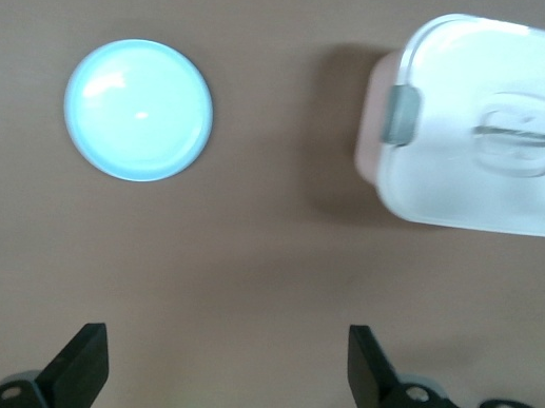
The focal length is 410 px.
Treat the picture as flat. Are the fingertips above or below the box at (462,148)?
below
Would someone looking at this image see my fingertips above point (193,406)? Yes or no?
yes
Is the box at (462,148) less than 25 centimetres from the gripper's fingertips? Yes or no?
no
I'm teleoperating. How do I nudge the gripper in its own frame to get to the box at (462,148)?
right: 25.4 centimetres, up: 8.7 centimetres, forward: 32.0 centimetres
